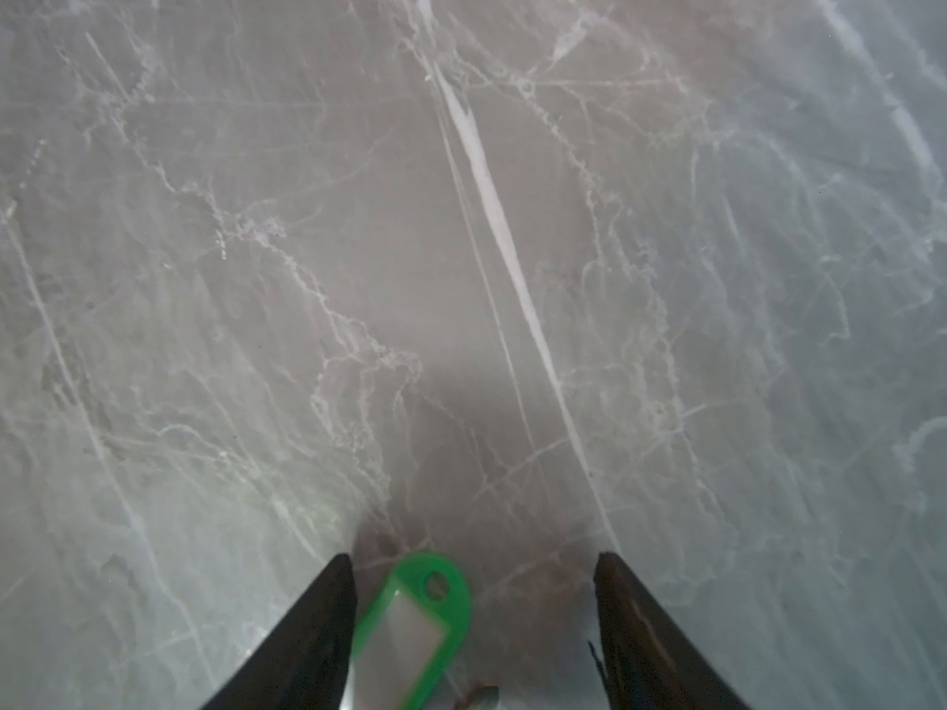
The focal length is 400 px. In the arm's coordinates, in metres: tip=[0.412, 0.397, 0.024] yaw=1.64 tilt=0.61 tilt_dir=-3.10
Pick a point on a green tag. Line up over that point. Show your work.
Green tag: at (418, 623)
Spot straight below the gripper: (470, 562)
Gap right in the picture ≈ -0.013 m
Gap up in the picture ≈ -0.013 m
Picture right, in the arm's axes = (cos(yaw), sin(yaw)) = (cos(1.64), sin(1.64)) = (-0.069, 0.998)
Picture up, in the arm's axes = (-sin(yaw), cos(yaw)) = (-0.998, -0.069)
Move = gap right × picture right + gap up × picture up = -0.013 × (-0.069, 0.998) + (-0.013) × (-0.998, -0.069) = (0.014, -0.012) m
New position = tip + move = (0.412, 0.397) + (0.014, -0.012) = (0.426, 0.385) m
Length of the move = √(0.014² + (-0.012)²) = 0.018 m
Already lined up (within 0.02 m)? 0.018 < 0.02, so yes
